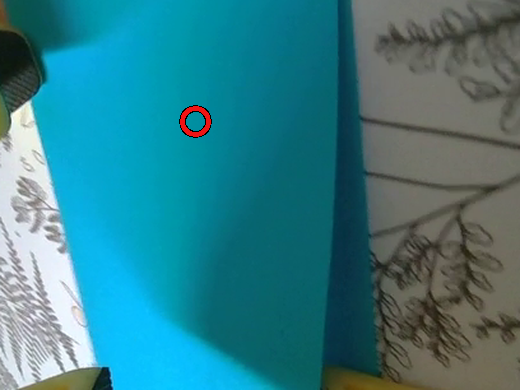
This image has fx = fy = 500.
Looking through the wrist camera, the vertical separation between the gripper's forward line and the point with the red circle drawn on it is 45 millimetres up.
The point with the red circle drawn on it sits 94 millimetres from the camera.
